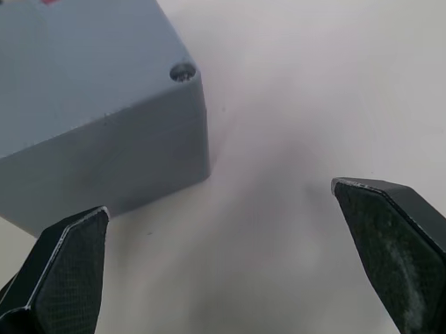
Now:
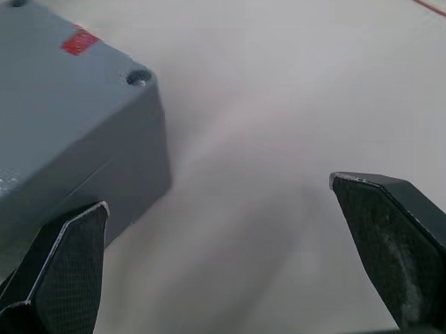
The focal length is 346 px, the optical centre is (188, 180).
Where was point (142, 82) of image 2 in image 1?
moved
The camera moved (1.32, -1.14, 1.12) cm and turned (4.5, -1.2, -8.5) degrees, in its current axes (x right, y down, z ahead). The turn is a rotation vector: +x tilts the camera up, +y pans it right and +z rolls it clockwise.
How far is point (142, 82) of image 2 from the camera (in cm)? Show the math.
In image 1: it moved, so can't triangulate
Estimated depth ≈ 10.4 cm
